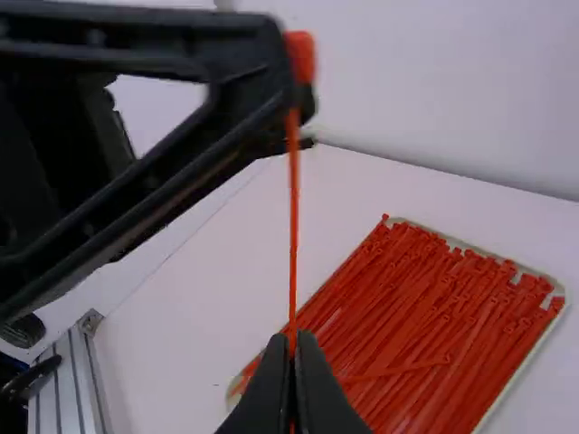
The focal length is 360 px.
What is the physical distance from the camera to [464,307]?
1.352 feet

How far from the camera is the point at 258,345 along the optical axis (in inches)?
20.78

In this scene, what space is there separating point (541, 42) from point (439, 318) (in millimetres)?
321

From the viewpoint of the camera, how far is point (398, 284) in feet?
1.568

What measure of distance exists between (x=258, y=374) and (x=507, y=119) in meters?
0.519

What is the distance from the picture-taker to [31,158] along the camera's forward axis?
0.075m

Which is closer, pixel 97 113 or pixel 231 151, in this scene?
pixel 231 151

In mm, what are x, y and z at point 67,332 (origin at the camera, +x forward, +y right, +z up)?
(736, -468, -233)

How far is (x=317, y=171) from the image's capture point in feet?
2.536

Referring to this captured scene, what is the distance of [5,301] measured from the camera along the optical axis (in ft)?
0.224

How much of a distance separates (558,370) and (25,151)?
0.442 metres

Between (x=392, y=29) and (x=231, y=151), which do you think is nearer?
(x=231, y=151)

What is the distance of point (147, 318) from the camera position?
0.701 metres

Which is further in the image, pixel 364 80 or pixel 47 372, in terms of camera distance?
pixel 47 372

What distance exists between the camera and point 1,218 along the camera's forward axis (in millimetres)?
69

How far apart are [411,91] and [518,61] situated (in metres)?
0.169

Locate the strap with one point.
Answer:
(292, 226)

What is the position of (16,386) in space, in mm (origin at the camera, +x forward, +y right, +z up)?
(653, -508, -307)
